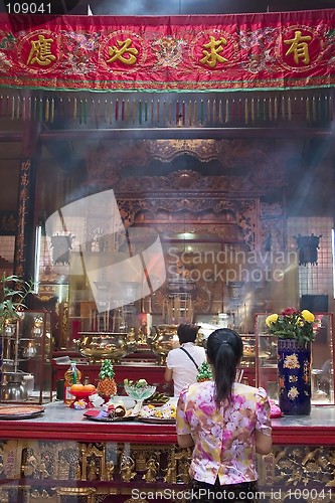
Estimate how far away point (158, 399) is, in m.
2.947
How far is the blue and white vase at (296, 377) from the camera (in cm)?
272.9
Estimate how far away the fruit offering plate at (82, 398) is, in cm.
290.0
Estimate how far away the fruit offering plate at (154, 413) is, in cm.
251.8
